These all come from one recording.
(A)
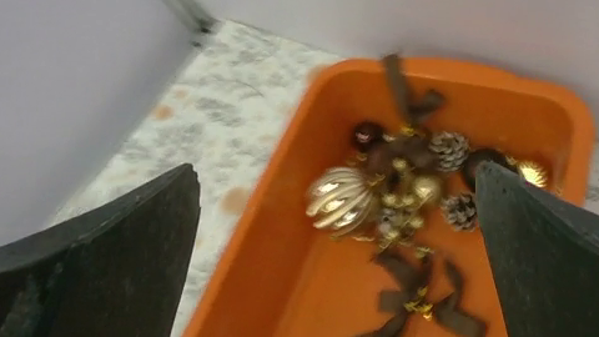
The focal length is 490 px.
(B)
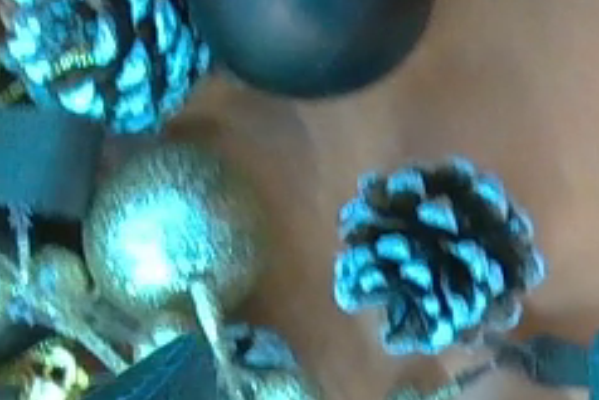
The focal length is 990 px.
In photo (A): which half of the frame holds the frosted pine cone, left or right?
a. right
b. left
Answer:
a
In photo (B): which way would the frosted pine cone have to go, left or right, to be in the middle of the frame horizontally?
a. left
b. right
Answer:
a
